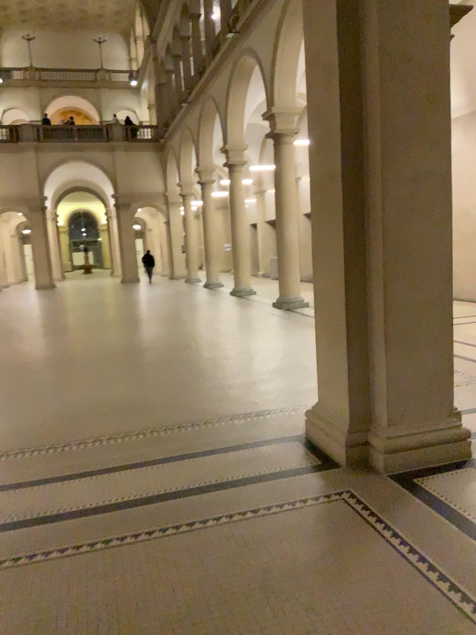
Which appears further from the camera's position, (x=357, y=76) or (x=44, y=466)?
(x=44, y=466)

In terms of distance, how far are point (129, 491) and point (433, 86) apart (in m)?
3.39

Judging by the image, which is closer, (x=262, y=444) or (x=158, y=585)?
(x=158, y=585)

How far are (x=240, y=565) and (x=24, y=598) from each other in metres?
1.03

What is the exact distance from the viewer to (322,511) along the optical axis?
315cm

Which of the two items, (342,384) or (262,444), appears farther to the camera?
(262,444)

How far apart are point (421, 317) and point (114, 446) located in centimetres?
265

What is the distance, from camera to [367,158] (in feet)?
11.8

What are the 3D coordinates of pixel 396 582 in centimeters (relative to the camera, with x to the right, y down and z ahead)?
(74, 126, 245)

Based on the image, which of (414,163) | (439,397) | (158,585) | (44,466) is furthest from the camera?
(44,466)

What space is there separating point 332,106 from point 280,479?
8.60ft

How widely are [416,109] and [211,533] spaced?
296cm

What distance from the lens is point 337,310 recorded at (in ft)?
12.8

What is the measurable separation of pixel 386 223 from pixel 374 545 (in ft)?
6.55

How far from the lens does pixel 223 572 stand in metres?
2.60

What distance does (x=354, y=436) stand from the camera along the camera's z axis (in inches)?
150

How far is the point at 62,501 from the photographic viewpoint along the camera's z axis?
3.48 m

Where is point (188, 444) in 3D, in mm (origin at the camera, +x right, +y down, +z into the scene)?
(-398, 1096, 4328)

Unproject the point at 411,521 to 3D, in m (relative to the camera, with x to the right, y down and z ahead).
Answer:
(0.99, 1.19, 2.98)

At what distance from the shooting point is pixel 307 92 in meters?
3.81

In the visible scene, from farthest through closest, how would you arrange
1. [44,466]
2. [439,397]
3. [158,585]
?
1. [44,466]
2. [439,397]
3. [158,585]

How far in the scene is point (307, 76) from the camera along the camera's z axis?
3764mm

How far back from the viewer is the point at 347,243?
3.76m
